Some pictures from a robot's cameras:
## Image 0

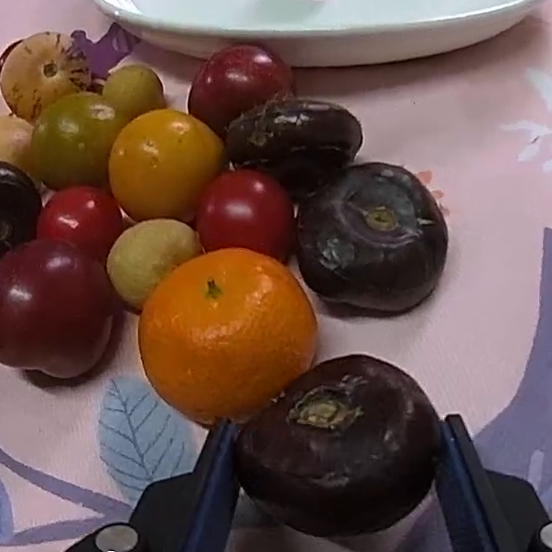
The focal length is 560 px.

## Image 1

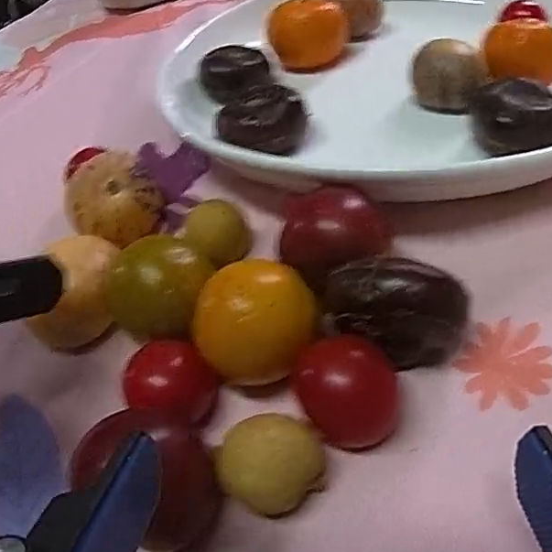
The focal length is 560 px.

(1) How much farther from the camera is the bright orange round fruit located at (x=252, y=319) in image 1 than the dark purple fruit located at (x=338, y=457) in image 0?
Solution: 2.2 inches.
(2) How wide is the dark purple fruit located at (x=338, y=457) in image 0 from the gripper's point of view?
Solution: Approximately 1.5 inches.
